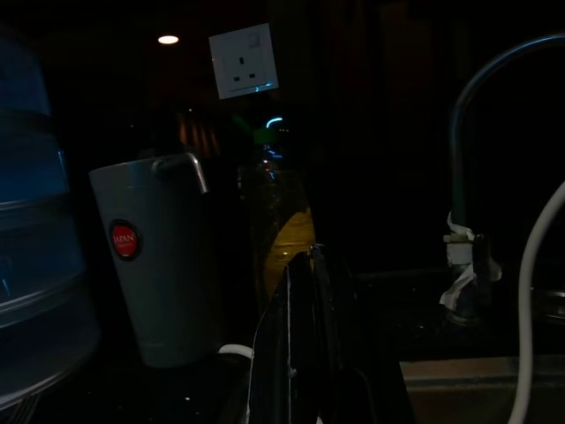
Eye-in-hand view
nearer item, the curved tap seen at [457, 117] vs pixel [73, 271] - The curved tap seen at [457, 117].
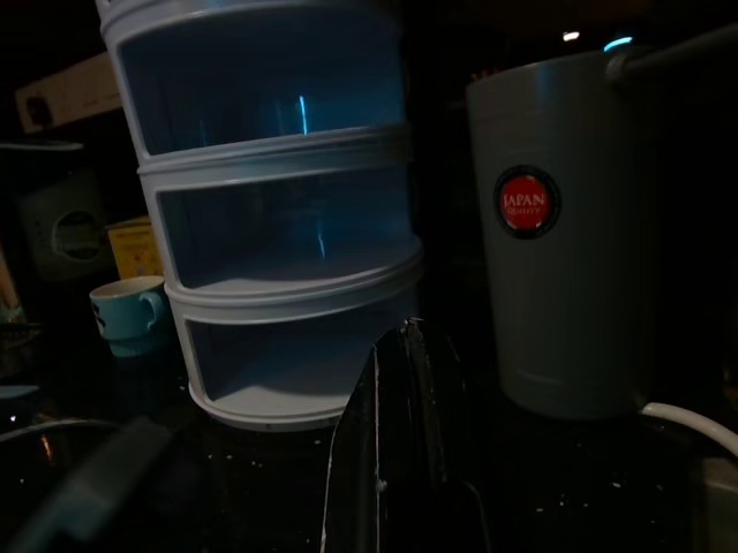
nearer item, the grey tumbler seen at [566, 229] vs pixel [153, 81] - The grey tumbler seen at [566, 229].
